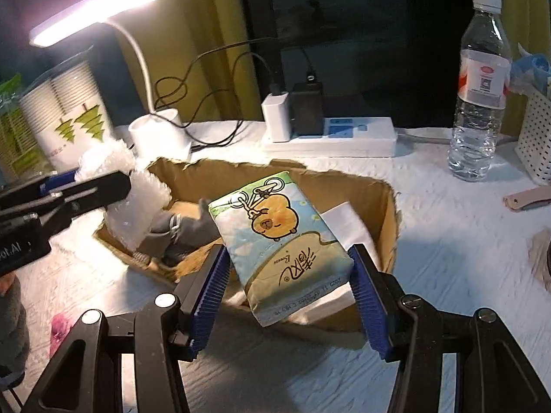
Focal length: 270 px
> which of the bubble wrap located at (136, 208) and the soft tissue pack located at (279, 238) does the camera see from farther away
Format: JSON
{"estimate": "bubble wrap"}
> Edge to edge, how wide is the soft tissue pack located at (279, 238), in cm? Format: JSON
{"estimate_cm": 4.3}
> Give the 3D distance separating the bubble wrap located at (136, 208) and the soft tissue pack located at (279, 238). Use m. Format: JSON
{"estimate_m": 0.107}
